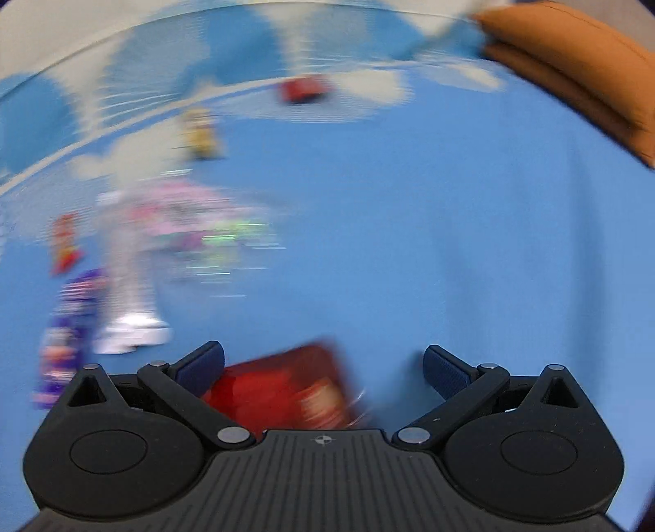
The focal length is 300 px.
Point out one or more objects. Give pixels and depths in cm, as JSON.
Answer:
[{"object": "blue bedsheet", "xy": [409, 246], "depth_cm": 18.2}, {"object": "small round emblem", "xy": [324, 440], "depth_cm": 5.5}, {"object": "flat red foil snack packet", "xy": [287, 389], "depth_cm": 13.1}]

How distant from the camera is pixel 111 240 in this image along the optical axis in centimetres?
18.3

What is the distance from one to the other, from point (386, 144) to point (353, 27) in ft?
0.974

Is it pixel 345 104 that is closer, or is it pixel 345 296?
pixel 345 296

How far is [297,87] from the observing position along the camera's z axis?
1.062 feet

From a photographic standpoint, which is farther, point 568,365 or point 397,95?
point 397,95

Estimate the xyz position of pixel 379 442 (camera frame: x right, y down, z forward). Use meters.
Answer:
(0.011, 0.034, 0.055)

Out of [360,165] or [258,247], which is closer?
[258,247]

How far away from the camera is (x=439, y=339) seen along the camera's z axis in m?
0.145

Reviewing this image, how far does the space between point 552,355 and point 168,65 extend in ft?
1.477

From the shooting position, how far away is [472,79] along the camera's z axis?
1.355 ft

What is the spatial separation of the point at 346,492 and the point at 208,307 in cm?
13.5

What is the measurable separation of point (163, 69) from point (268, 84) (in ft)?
0.462

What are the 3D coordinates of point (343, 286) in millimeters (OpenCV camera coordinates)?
(10, 6, 165)

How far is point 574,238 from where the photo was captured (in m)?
0.188

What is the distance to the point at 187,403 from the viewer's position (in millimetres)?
66

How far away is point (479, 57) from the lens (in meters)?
0.541

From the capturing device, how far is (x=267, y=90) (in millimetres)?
337
